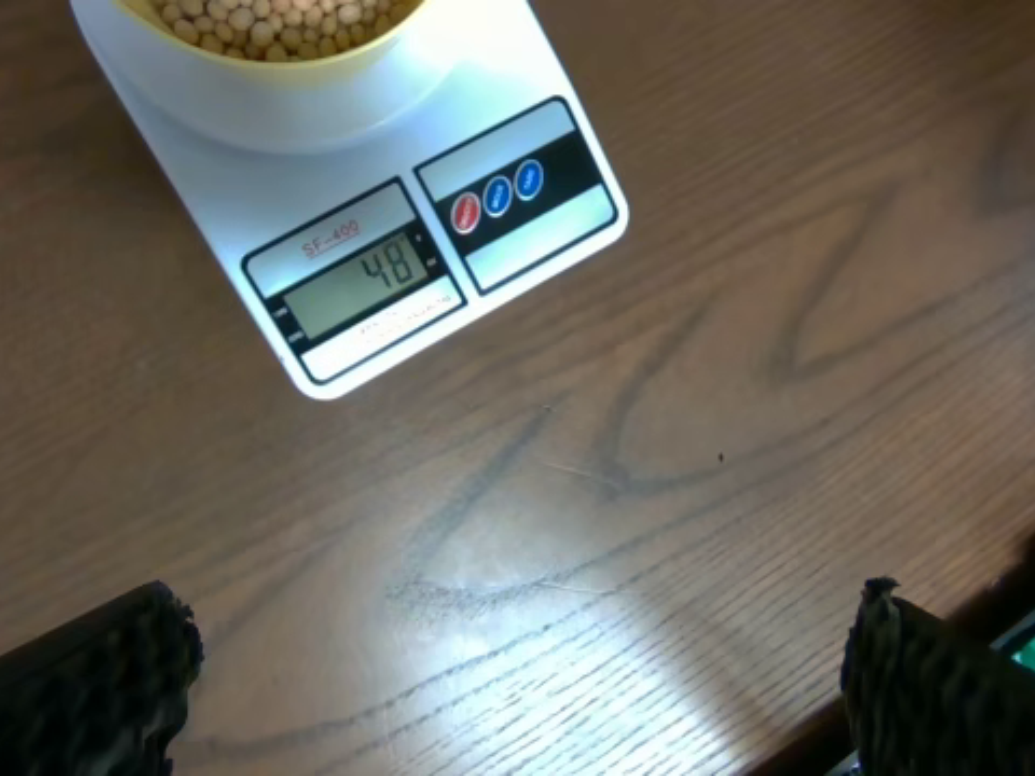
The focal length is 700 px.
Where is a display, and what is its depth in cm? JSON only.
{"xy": [384, 270], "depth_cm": 27.1}
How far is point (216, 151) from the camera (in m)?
0.25
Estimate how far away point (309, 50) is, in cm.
23.2
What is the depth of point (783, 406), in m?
0.32
